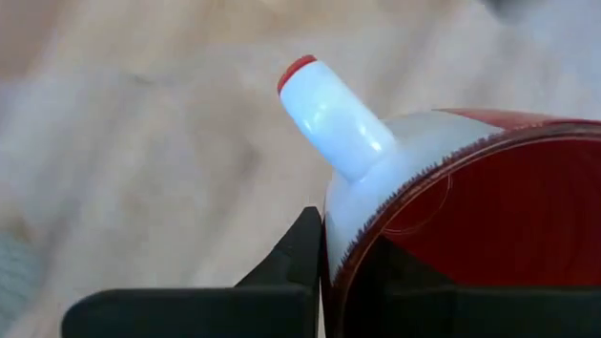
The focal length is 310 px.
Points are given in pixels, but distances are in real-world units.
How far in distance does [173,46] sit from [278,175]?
5.29 inches

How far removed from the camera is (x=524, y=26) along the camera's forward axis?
1.050 ft

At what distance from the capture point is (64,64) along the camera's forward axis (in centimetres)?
22.6

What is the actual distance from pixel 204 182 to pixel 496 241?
21.3 centimetres

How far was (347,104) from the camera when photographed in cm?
7.8

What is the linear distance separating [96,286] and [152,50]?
0.647 feet

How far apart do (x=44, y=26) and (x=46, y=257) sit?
0.173 meters

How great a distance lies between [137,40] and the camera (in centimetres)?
23.5

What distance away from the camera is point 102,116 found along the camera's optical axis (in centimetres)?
23.7

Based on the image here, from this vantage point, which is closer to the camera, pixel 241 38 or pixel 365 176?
pixel 365 176

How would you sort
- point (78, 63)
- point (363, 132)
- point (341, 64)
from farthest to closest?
point (341, 64), point (78, 63), point (363, 132)

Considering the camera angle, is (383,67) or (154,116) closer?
(154,116)

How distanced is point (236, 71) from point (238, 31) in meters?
0.032

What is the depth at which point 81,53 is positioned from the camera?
22.8cm

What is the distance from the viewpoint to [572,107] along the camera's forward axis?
0.352 metres

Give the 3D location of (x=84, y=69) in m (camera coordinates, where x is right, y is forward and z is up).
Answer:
(-0.161, 0.229, 0.074)

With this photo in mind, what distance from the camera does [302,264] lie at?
0.214 feet

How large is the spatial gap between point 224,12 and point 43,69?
0.455ft

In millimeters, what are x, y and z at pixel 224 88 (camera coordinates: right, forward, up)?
(-63, 256, 67)

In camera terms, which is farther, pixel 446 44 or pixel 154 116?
pixel 446 44

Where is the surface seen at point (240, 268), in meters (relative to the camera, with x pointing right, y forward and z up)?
(-0.054, 0.282, -0.091)

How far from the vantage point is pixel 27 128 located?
0.225 m

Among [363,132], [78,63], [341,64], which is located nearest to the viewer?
[363,132]
